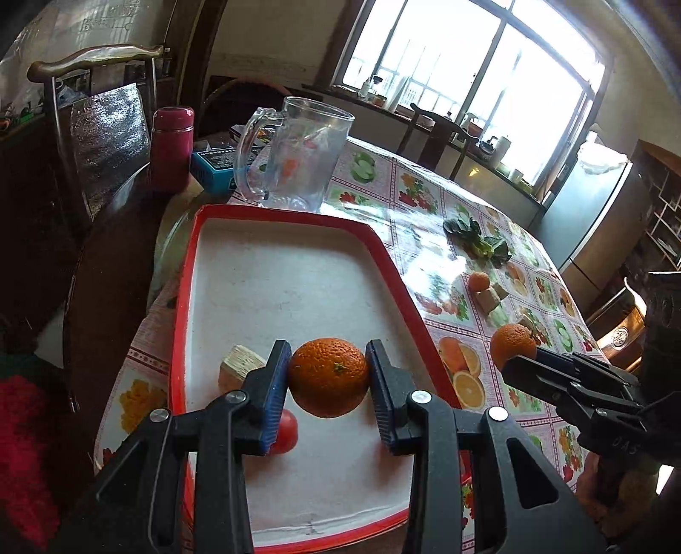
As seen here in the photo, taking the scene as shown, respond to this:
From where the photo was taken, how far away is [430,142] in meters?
1.318

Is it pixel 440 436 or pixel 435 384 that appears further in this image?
pixel 435 384

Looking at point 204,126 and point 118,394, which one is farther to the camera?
point 204,126

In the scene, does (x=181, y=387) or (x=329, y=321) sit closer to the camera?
(x=181, y=387)

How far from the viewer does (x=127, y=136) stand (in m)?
0.408

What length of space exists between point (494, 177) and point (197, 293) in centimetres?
193.2

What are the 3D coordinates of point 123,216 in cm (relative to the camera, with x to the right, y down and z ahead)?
(-29.2, -9.0, 28.4)

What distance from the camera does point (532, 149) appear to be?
1.326 m

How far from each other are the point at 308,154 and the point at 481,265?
37.4 cm

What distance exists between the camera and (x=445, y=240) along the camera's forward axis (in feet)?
1.451

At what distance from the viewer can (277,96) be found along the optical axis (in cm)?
135.1

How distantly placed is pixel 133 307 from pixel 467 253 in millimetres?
519

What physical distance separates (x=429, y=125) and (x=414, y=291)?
148.4cm

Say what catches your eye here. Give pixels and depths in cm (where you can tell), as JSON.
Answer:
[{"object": "clear jug", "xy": [298, 158]}, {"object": "chair", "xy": [98, 128]}, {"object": "red thermos", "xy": [173, 147], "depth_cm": 29.8}, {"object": "orange", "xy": [329, 377], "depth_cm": 9.8}]

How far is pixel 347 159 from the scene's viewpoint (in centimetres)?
45.8

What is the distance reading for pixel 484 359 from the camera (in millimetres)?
269

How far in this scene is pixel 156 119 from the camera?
0.264 metres

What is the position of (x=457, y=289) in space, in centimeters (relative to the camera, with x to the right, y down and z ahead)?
(19.2, 1.5, 35.1)
